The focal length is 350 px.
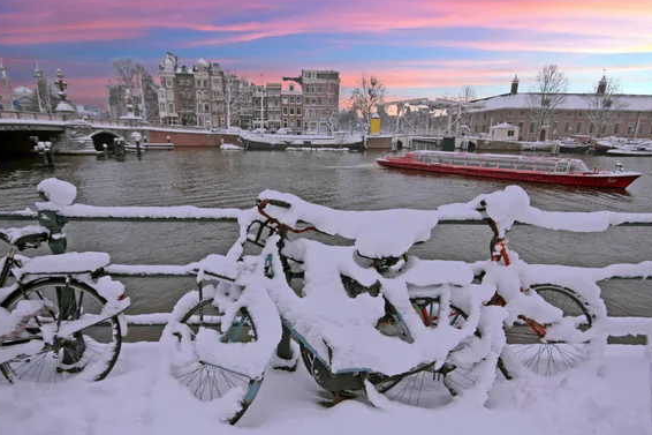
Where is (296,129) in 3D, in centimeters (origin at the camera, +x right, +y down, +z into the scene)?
(-547, -1630, 6555)

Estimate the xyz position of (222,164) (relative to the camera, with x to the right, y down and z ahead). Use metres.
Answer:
(-8.87, -4.57, 30.41)

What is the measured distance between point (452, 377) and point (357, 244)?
3.85 feet

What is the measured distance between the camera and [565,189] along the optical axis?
2131 cm

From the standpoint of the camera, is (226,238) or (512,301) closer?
(512,301)

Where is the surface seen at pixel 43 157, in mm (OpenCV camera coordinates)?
(-23523, -4988, 29535)

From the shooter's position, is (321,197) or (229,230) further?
(321,197)

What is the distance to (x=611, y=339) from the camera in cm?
498

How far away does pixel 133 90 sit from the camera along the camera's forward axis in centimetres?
6710

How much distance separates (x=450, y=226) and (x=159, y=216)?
11.2 metres

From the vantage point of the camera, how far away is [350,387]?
7.57ft

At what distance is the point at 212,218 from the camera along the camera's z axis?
8.42 ft

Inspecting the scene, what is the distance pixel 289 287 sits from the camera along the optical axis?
231cm

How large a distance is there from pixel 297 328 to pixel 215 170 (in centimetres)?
2604

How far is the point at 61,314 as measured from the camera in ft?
8.40

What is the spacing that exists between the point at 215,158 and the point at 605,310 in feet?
117

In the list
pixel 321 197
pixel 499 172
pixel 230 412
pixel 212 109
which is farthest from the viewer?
pixel 212 109

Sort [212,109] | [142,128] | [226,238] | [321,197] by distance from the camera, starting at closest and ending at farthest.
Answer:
[226,238]
[321,197]
[142,128]
[212,109]

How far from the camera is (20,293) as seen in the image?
2.45m

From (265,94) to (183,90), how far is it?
15662 mm

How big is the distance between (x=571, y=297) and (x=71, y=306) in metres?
3.71

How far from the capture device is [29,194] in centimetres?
1652

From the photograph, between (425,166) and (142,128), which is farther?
(142,128)
